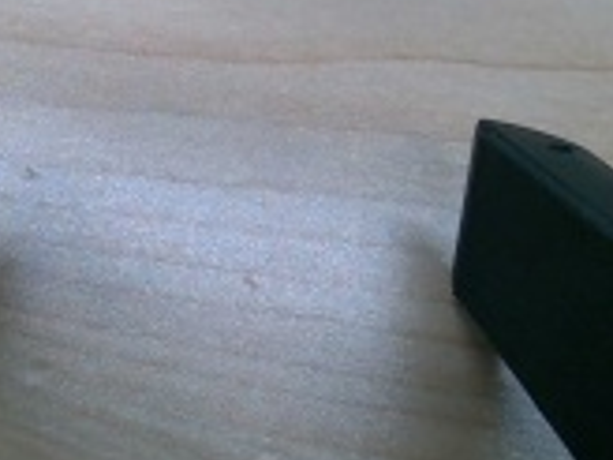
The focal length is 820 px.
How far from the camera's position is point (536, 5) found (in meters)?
0.136

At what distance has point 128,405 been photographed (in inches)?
3.91

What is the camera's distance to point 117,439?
0.098m

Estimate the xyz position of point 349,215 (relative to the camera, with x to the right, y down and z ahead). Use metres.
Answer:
(0.005, -0.002, 0.115)

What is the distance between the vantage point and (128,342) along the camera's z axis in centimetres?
10.2

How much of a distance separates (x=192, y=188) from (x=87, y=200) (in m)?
0.015

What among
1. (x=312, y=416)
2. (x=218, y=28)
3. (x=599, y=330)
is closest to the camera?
(x=599, y=330)

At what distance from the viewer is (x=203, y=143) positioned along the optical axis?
115 mm

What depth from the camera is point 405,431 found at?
105 millimetres

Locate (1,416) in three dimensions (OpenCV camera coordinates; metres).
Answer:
(-0.037, 0.023, 0.096)

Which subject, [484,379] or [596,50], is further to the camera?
[596,50]

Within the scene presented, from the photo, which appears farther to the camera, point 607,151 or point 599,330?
point 607,151

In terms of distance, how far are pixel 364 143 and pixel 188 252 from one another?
0.031m

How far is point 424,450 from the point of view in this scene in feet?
0.342

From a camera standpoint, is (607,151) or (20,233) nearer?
(20,233)

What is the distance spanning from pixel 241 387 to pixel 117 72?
0.161ft

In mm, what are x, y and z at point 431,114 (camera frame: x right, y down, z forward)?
(18, -17, 124)

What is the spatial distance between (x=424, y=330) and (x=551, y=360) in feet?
0.090

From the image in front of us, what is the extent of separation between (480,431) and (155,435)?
0.129 feet

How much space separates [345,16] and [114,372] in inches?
2.59

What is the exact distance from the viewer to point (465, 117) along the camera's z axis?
4.91 inches

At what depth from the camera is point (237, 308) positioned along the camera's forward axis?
0.107 meters

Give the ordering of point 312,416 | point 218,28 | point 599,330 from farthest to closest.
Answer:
point 218,28
point 312,416
point 599,330
